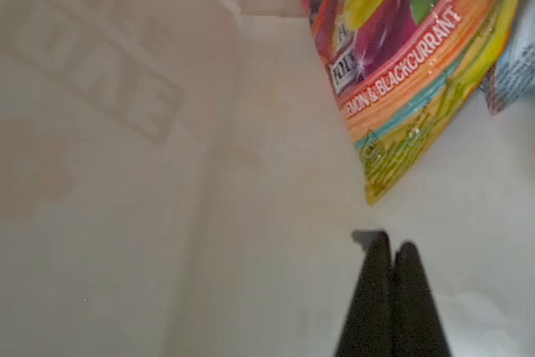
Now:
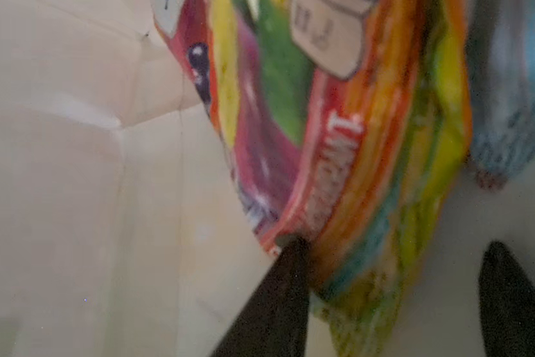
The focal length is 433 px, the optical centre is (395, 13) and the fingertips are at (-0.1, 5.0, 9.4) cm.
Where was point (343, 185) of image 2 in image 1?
[432, 51]
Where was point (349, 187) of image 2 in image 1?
[435, 53]
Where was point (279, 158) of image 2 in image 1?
[399, 31]
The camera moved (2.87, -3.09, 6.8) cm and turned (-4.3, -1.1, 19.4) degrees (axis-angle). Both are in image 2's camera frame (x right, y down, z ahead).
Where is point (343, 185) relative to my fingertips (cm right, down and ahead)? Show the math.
Same point in image 1: (432, 51)
Lens distortion: small
Without the rotation = (432, 51) rotated by (4.3, 1.1, -19.4) degrees = (445, 3)
Shift in y = 3 - 185 = -182 px
Pixels from centre = 3 - 13 = -10 px
Depth = (focal length * move down - pixels from centre * move ahead) / shift = (433 * (-3.09) - (-10) * 6.8) / (-182) = (-1337.97 - (-68)) / (-182) = -1269.97 / (-182) = 7.0 cm
Right of the camera ≈ -0.8 cm
Down from the camera ≈ 2.6 cm
Offset = (right, down, depth) - fingertips = (-0.8, 2.6, 7.0) - (-0.1, 5.0, 9.4) = (-0.7, -2.4, -2.4) cm
Would closing now pinch that exact spot? no
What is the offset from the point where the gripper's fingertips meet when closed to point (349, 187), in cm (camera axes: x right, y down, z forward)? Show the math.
Same point in image 1: (435, 53)
Lens distortion: small
Without the rotation = (435, 53) rotated by (4.3, 1.1, -19.4) degrees = (449, 4)
Shift in y = 4 - 187 = -183 px
Pixels from centre = 4 - 13 = -9 px
Depth = (focal length * move down - pixels from centre * move ahead) / shift = (433 * (-3.09) - (-9) * 6.8) / (-183) = (-1337.97 - (-61.2)) / (-183) = -1276.77 / (-183) = 7.0 cm
Right of the camera ≈ -0.7 cm
Down from the camera ≈ 2.6 cm
Offset = (right, down, depth) - fingertips = (-0.7, 2.6, 7.0) - (-0.1, 5.0, 9.4) = (-0.6, -2.4, -2.4) cm
Would closing now pinch that exact spot? no
